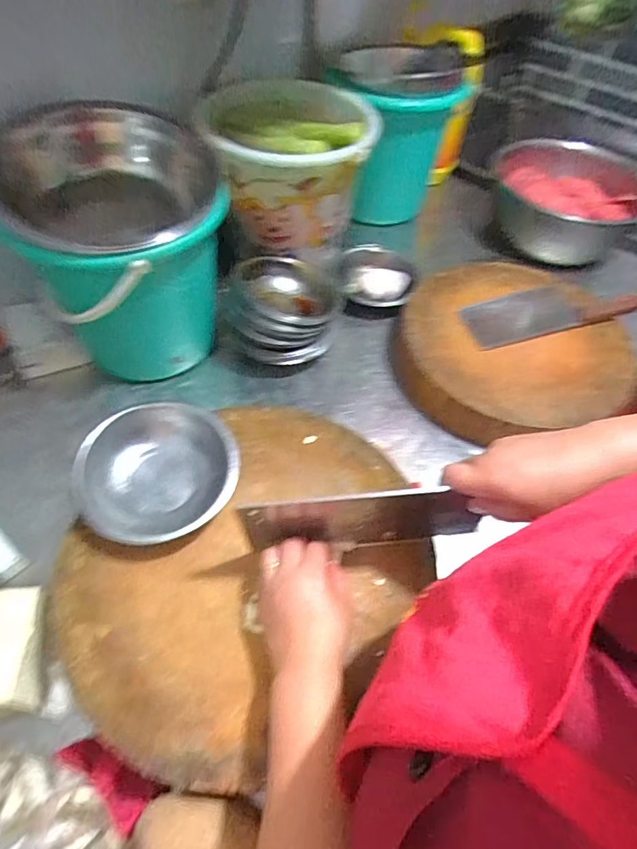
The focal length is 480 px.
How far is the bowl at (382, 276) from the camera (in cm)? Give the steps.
Edge pixels: (338, 276), (416, 276)
Physical span ~ 14.7 cm
Span in the image = 416 - 338 = 78 px
Depth = focal length * physical span / span in the image = 480 * 14.7 / 78 = 90.5 cm
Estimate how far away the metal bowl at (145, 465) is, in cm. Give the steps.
Edge pixels: (72, 474), (240, 474)
Physical span ~ 18.4 cm
Span in the image = 240 - 72 = 168 px
Depth = focal length * physical span / span in the image = 480 * 18.4 / 168 = 52.6 cm
